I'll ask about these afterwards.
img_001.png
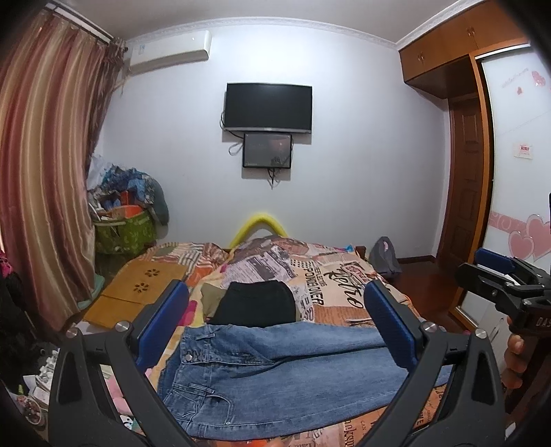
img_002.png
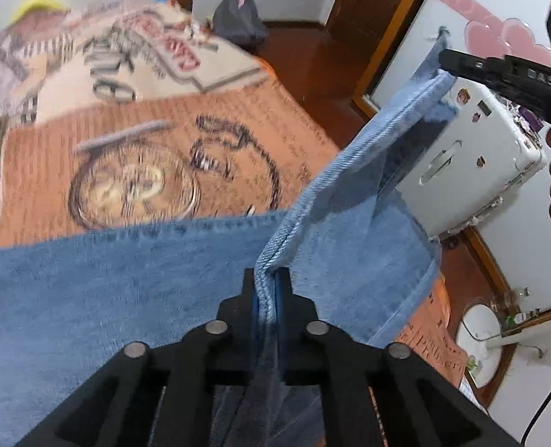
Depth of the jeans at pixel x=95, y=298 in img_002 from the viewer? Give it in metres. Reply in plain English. Depth: 0.13 m.
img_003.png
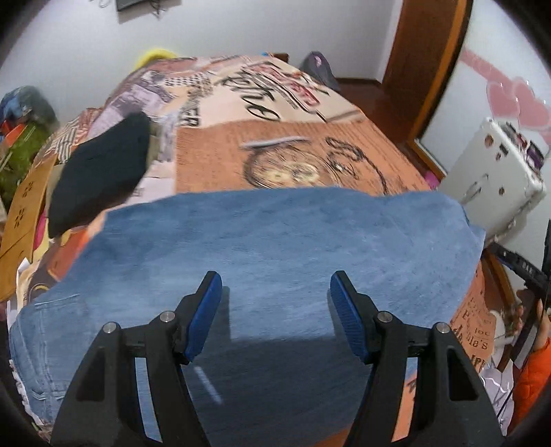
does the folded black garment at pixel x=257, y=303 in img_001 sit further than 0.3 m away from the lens yes
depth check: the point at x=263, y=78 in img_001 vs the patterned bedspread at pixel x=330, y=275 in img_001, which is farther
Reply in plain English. My answer is the point at x=263, y=78 in img_001.
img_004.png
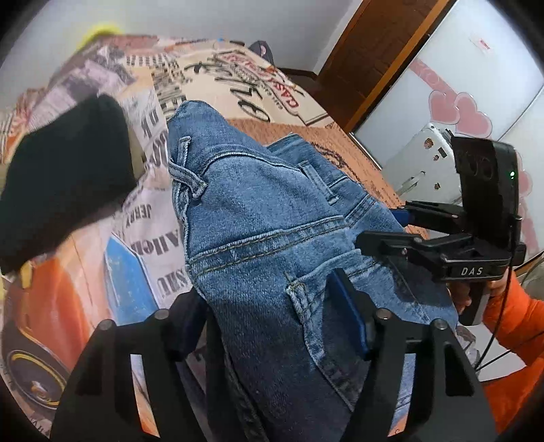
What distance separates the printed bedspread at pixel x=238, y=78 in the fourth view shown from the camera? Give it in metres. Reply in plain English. It's roughly 0.35 m from the lens.
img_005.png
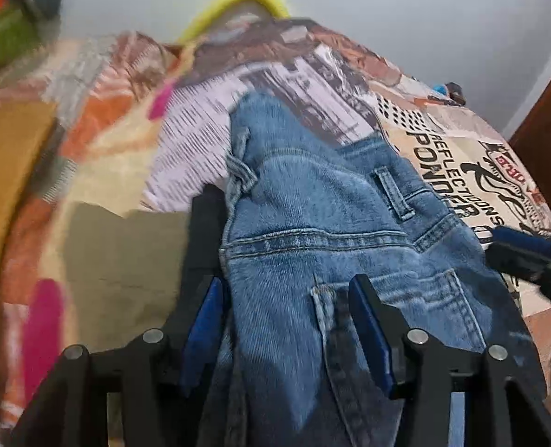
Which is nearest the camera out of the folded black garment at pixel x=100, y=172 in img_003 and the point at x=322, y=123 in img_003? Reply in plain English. The folded black garment at pixel x=100, y=172 in img_003 is the nearer one.
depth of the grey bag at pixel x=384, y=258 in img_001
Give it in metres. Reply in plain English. About 1.78 m from the camera.
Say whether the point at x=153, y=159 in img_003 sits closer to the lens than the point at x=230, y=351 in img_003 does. no
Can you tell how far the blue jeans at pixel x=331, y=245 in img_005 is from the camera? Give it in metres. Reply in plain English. Approximately 0.13 m.
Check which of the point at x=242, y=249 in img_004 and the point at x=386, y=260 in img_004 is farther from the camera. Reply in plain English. The point at x=386, y=260 in img_004 is farther.
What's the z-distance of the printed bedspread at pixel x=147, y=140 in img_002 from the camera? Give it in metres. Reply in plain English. About 0.26 m.
